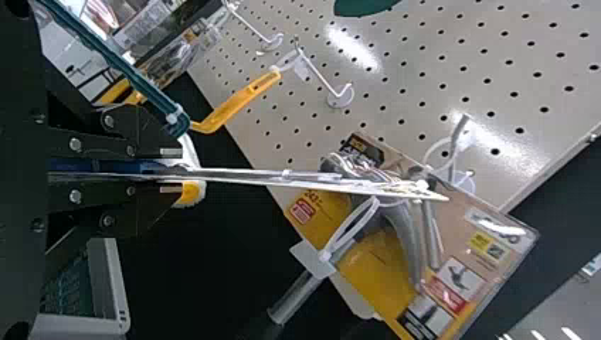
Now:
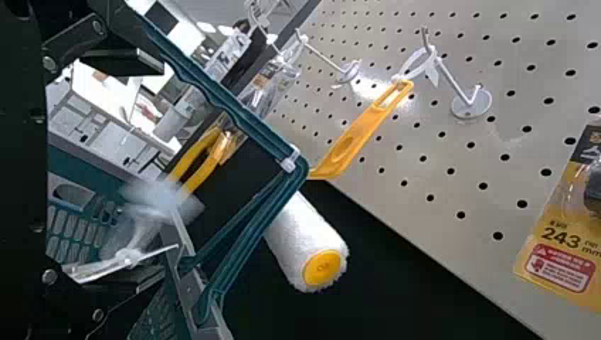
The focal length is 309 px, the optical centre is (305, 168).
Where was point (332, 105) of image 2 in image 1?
[252, 69]
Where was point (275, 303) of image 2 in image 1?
[170, 218]
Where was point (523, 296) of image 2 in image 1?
hidden
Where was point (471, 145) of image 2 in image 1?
[328, 128]
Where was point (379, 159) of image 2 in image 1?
[269, 124]
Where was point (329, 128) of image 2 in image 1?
hidden
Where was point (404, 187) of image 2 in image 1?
[278, 149]
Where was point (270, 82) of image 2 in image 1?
[196, 39]
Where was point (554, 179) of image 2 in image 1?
hidden
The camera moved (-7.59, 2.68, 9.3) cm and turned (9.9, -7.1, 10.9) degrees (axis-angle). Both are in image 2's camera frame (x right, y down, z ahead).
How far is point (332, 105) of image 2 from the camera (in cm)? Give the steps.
In image 1: (252, 69)
Lens distortion: small
With the camera's turn undone = (252, 69) rotated by (-9.9, 7.1, -10.9) degrees = (280, 134)
Shift in x = 280 - 332 = -52 px
Pixels from centre = 280 - 305 = -25 px
Depth = (focal length × move right - pixels from centre × move ahead) / shift = (309 × (-7.59) - (-25) × 9.3) / (-52) = (-2345.31 - (-232.5)) / (-52) = -2112.81 / (-52) = 40.6 cm
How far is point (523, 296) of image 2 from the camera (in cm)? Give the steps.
In image 1: hidden, so can't triangulate
Depth ≈ 19.5 cm
